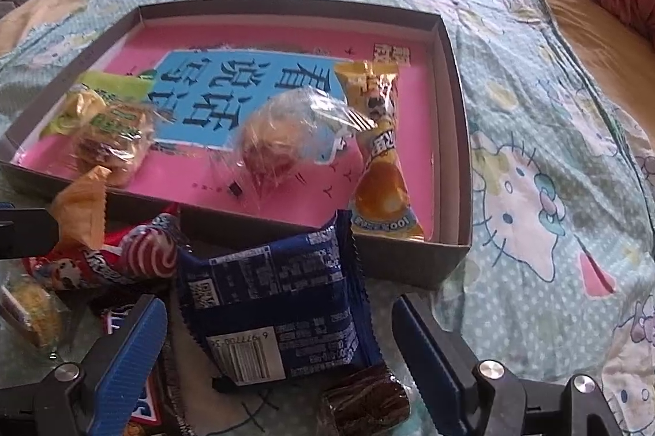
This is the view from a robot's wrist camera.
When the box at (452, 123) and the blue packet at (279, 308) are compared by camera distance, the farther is the box.
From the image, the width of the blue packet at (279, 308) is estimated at 3 in.
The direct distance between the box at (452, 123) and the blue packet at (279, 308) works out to 6 in.
